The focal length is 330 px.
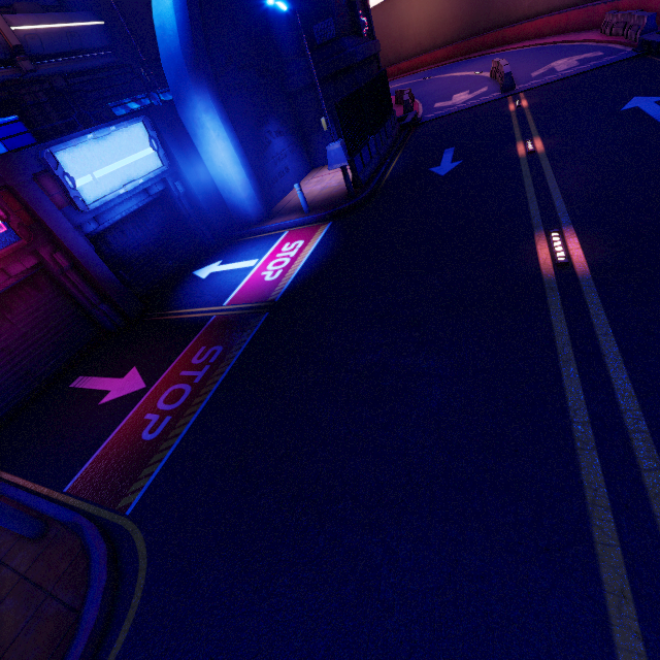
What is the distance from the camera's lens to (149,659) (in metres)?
3.38

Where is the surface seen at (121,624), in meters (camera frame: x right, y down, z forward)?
(-2.36, 3.33, 3.73)

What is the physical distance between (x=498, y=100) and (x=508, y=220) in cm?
1292

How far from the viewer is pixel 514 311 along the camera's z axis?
5.31 metres

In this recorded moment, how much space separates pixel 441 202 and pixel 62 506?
34.8 feet

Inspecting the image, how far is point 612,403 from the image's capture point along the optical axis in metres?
3.76

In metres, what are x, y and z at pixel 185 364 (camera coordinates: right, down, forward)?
(-3.27, 0.78, 7.45)

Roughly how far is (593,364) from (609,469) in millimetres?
1418

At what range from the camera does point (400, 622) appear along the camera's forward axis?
296 centimetres

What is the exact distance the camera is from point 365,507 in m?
3.80

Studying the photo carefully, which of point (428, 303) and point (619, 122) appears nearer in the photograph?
point (428, 303)

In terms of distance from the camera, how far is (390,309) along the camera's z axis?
644cm

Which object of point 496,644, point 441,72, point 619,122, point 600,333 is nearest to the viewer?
point 496,644

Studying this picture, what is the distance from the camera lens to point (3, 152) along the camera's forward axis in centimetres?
852

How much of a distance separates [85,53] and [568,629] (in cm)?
2263

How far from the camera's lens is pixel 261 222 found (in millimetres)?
13250

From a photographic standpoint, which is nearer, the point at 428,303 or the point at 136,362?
the point at 428,303

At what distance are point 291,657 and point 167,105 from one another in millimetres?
14897

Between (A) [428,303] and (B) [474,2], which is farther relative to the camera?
(B) [474,2]

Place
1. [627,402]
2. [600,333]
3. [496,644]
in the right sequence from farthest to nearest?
1. [600,333]
2. [627,402]
3. [496,644]

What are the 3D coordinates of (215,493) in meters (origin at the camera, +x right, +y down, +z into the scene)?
(-1.61, 2.29, 4.62)

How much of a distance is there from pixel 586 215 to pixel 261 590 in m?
8.38

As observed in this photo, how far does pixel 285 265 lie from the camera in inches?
383
